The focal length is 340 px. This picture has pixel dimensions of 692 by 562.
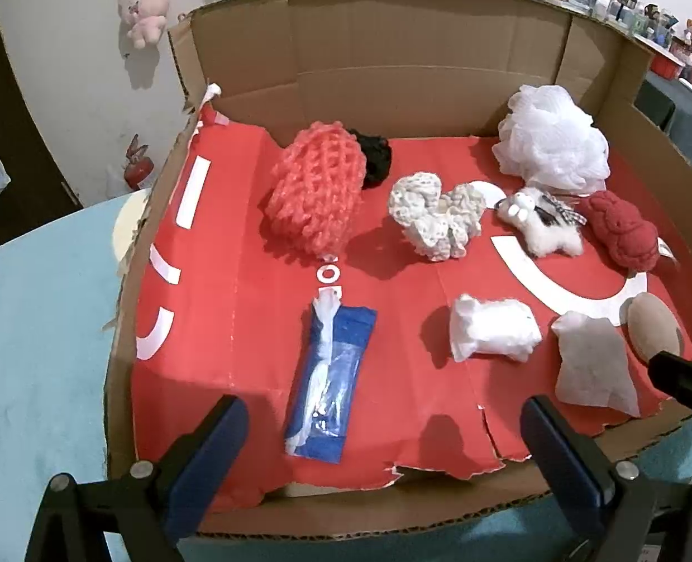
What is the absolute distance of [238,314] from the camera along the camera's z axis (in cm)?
16.7

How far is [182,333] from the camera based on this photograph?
14.8 cm

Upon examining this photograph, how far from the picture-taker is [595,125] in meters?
0.24

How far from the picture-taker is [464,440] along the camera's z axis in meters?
0.13

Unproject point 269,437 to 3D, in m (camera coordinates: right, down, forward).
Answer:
(-0.035, 0.068, 0.138)

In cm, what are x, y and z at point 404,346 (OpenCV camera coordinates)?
(2.9, 3.2, 16.5)

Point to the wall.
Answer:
[57,35]

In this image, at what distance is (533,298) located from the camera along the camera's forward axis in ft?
0.57

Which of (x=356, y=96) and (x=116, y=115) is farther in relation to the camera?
(x=116, y=115)

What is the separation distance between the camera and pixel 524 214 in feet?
0.63

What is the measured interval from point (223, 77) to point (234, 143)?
0.05 metres

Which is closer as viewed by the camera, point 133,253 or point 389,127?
point 133,253

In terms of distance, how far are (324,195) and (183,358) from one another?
104 mm

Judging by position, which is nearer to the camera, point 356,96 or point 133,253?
point 133,253

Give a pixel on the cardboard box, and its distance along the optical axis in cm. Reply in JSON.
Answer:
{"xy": [400, 48], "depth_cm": 20.1}

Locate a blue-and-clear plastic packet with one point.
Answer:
(329, 377)

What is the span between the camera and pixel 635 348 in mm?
148

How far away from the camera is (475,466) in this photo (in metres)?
0.12

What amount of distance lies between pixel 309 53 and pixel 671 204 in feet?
0.97

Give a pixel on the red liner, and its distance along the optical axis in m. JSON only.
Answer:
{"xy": [227, 315], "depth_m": 0.163}

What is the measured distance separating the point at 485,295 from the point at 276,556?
0.17 m
